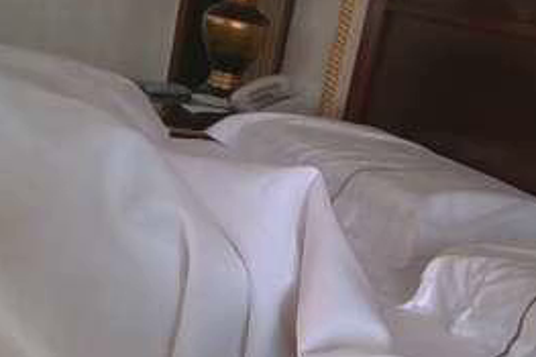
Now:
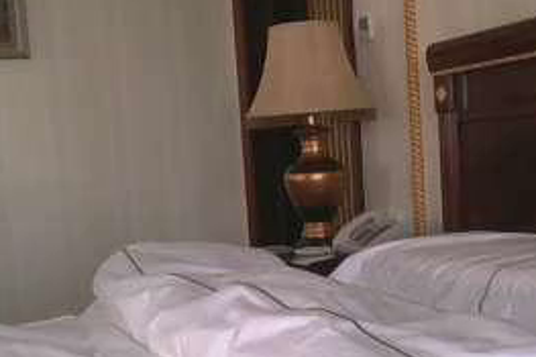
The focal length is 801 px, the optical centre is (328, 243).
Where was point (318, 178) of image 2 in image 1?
[238, 27]
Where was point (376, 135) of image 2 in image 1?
out of view
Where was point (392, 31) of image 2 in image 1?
out of view
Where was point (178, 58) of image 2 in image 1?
out of view
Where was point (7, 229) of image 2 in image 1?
out of view
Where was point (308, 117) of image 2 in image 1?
out of view
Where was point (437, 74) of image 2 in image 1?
out of view
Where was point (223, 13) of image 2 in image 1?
out of view
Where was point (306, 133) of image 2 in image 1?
out of view
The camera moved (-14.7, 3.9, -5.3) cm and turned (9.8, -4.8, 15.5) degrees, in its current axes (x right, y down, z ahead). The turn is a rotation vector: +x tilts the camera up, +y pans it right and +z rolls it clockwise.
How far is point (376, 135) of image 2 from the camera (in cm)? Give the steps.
Match in image 1: out of view, so can't triangulate
Depth by eye ≈ 268.0 cm
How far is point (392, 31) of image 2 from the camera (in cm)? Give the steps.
Match in image 1: out of view, so can't triangulate
Depth by eye ≈ 251.2 cm
